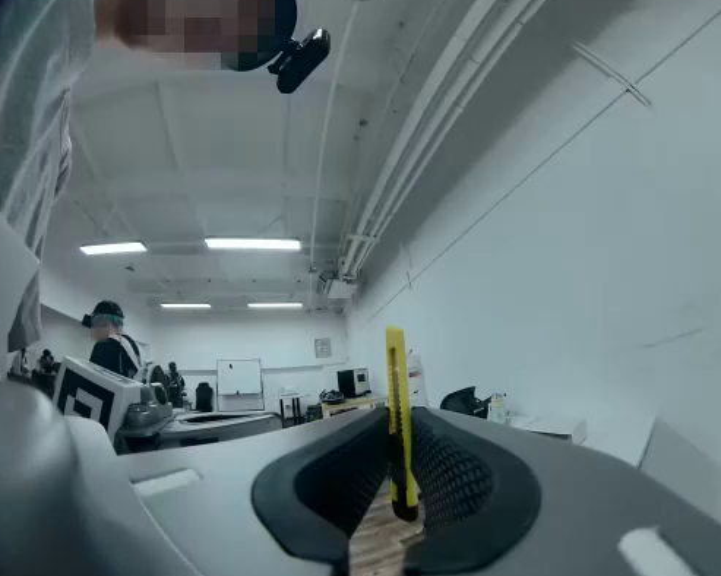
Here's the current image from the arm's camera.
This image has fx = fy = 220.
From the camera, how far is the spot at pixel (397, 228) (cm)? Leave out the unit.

289.2

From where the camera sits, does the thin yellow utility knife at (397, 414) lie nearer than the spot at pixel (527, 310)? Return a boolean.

true

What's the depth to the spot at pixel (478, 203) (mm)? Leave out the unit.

1426

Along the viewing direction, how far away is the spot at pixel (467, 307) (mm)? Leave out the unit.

1551

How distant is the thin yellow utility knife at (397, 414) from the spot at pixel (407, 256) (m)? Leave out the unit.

2.600

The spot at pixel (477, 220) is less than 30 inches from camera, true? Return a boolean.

false

